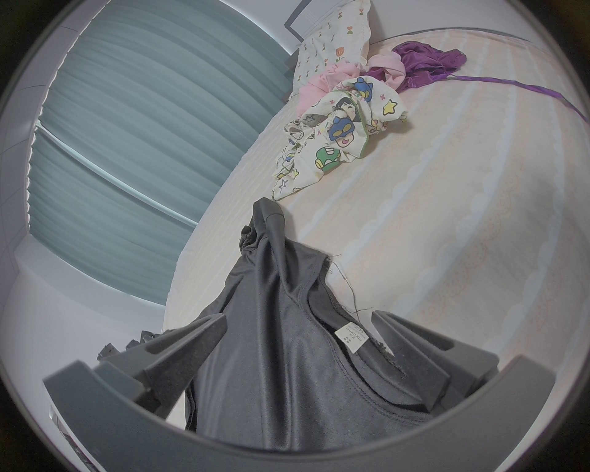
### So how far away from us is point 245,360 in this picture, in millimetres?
Point 245,360 sits about 195 millimetres away.

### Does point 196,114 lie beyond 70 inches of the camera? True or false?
false

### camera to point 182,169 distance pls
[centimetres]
It's 115.6 centimetres away.

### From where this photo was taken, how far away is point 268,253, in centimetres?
Maybe 24.5 centimetres.

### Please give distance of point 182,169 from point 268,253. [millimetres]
Estimated: 1448 millimetres.

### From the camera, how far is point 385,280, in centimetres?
Depth: 12.9 centimetres.

